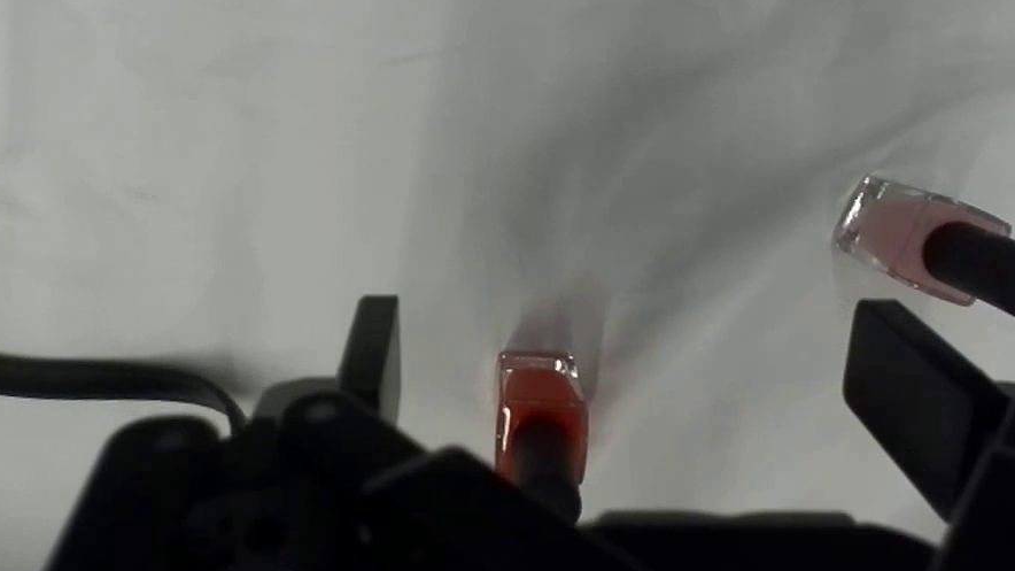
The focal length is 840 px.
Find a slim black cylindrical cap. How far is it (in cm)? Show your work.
Position in the image: (982, 263)
Opposite edges: (983, 300), (1007, 237)
Span in pixels = sqrt((1007 - 983)^2 + (300 - 237)^2) = 67 px
True span: about 1.7 cm
Distance = focal length * true span / span in pixels = 840 * 1.7 / 67 = 21.3 cm
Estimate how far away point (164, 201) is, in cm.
28.8
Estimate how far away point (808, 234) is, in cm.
28.0
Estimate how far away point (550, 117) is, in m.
0.278
